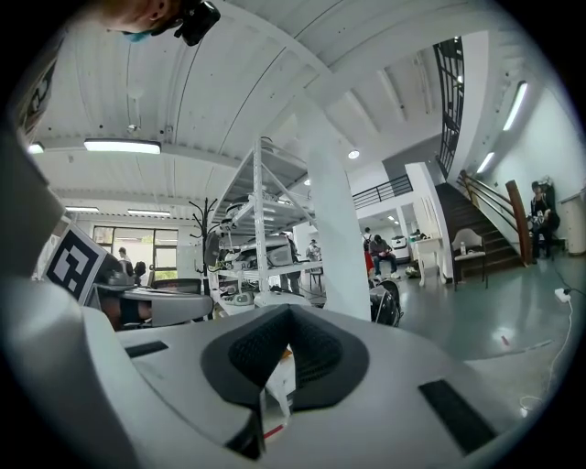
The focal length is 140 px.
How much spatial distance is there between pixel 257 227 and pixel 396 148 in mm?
6700

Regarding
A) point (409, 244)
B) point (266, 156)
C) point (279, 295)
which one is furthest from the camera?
point (409, 244)

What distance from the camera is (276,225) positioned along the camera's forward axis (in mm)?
1377

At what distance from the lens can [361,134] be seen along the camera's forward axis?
4.286 m

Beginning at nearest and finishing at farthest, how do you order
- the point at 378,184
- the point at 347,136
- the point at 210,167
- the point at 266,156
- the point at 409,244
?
1. the point at 266,156
2. the point at 210,167
3. the point at 409,244
4. the point at 347,136
5. the point at 378,184

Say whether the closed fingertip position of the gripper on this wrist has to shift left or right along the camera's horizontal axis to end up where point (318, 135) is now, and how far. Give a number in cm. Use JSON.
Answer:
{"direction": "right", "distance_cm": 21.8}

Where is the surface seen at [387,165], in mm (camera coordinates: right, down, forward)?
(4062, -2898, 4827)

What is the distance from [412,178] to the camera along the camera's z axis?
151.11 inches

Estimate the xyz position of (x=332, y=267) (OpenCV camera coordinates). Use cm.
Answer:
(25.7, 21.6, 83.8)

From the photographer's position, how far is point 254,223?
110.5 cm

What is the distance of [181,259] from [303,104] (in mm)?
5113

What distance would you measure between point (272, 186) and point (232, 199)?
48.7cm

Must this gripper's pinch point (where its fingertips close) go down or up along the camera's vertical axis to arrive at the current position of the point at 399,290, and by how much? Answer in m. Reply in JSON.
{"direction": "down", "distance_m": 0.823}

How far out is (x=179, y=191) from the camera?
2564 mm

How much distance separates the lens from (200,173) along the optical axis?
2.204 metres

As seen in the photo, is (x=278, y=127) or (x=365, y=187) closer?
(x=278, y=127)

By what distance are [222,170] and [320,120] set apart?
200.4 centimetres

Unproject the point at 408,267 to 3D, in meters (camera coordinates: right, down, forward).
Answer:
(2.305, 0.678, 2.210)

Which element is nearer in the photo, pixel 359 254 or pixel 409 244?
pixel 359 254

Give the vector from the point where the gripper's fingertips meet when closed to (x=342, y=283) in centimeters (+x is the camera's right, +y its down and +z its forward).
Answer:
(31.7, 25.1, 68.1)

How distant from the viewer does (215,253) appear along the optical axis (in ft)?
3.365

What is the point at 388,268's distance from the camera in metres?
2.607

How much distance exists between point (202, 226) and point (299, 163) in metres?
1.008

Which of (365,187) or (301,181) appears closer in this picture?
(301,181)

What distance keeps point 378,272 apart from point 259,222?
118.90 inches

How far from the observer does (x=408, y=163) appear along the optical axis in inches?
164.94

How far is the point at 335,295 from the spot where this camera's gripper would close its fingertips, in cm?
82.5
